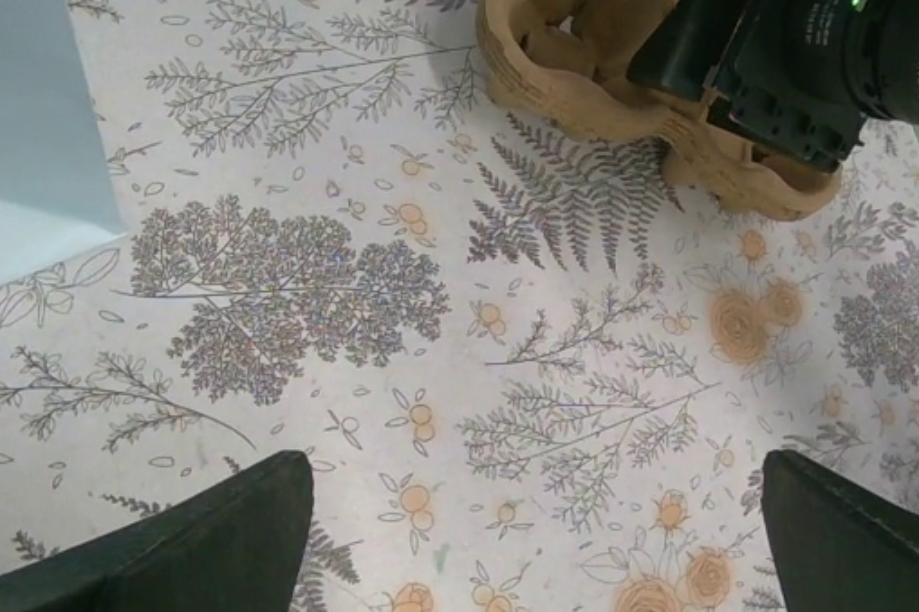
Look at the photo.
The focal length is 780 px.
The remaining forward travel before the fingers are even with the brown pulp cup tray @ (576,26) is 0.32 metres.
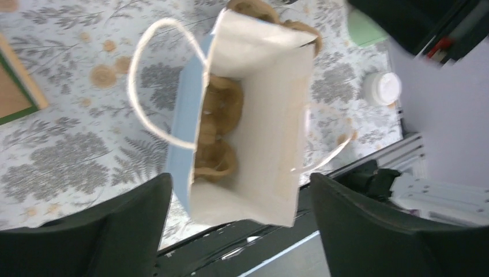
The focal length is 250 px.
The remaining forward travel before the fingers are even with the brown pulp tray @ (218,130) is 0.24 metres.
